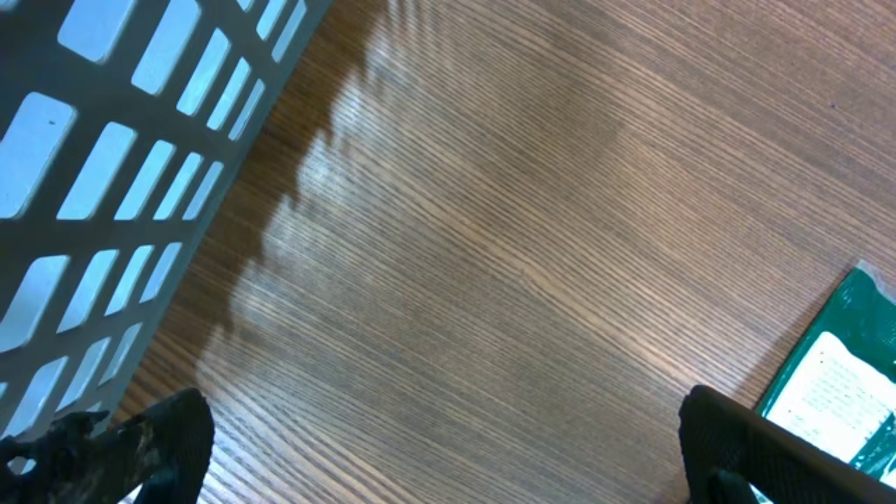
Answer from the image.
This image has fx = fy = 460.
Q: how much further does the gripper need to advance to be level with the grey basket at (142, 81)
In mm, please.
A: Roughly 68 mm
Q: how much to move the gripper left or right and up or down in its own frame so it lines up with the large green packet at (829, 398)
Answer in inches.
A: Right 8.1 in, then down 4.2 in
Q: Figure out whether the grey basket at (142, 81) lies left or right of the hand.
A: Left
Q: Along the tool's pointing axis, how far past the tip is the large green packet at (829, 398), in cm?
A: Roughly 11.4 cm
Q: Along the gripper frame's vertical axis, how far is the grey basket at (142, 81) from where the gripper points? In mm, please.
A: Up 59 mm
